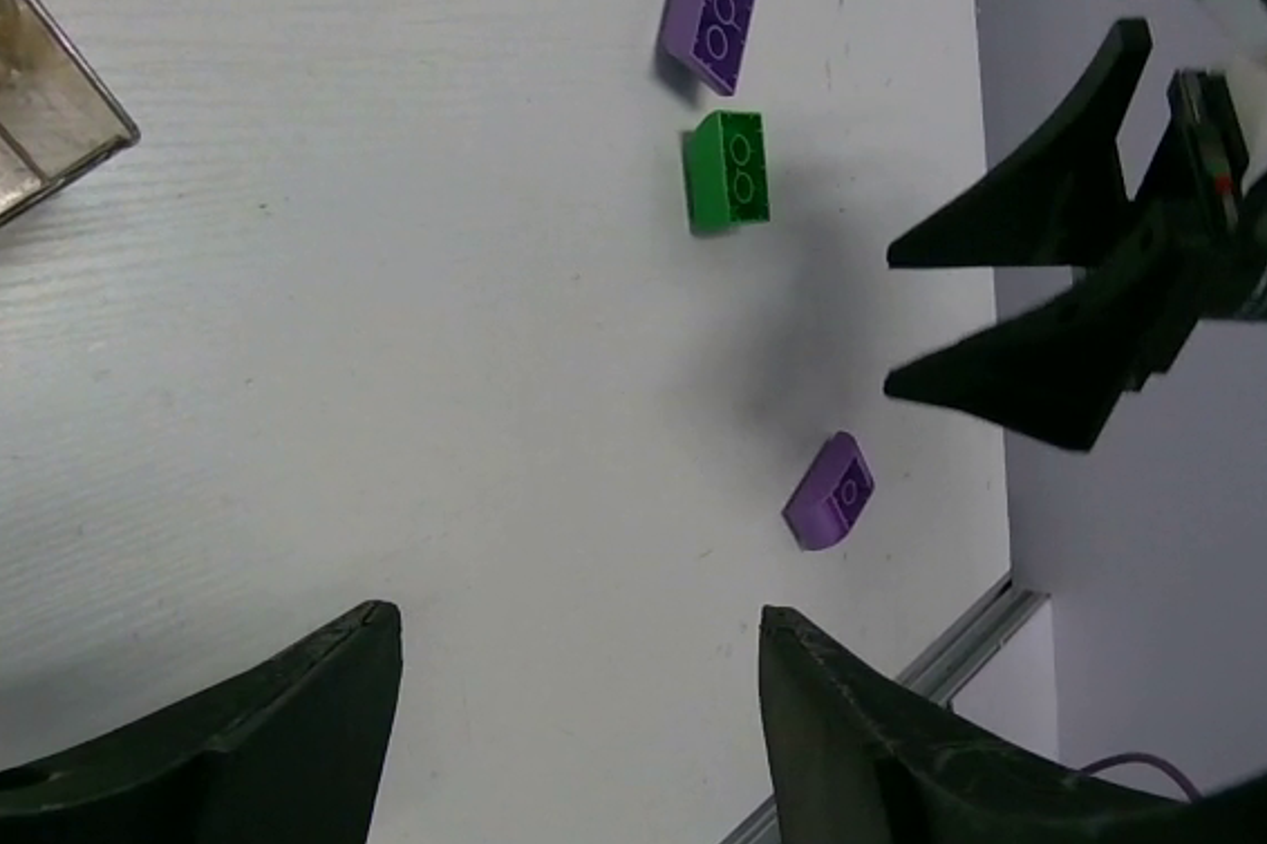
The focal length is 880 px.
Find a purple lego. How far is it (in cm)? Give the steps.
Pixel: (827, 507)
Opposite edges: (802, 545), (859, 451)
Apparent size = sqrt((859 - 802)^2 + (545 - 451)^2) = 110 px
Physical size ≈ 6.0 cm
Depth = focal length * physical size / apparent size = 880 * 6.0 / 110 = 48.0 cm
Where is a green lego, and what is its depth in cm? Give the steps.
Pixel: (726, 171)
Opposite edges: (721, 112), (730, 226)
Apparent size = sqrt((730 - 721)^2 + (226 - 112)^2) = 114 px
Physical size ≈ 4.9 cm
Depth = focal length * physical size / apparent size = 880 * 4.9 / 114 = 37.8 cm
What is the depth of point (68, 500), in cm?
24.0
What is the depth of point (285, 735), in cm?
9.8
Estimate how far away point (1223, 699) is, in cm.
69.2
